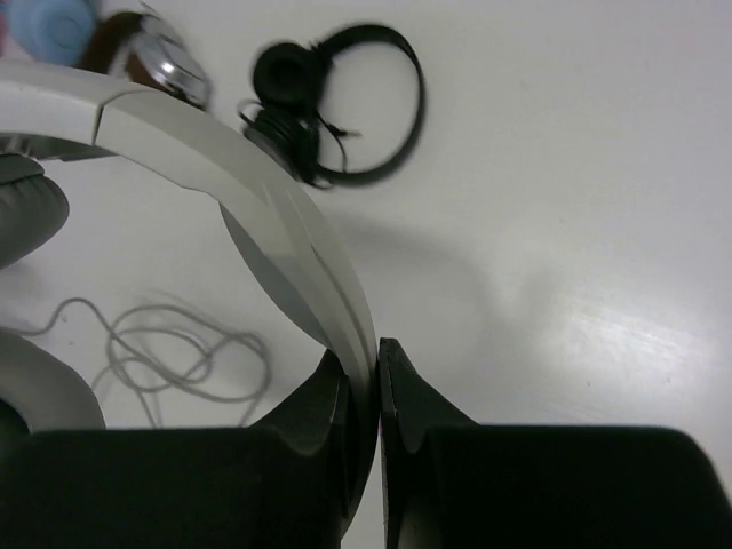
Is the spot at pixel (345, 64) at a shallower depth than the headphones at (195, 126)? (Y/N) N
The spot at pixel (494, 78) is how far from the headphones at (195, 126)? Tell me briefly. Estimated: 36.3 centimeters.
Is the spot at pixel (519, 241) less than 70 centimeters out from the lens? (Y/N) Y
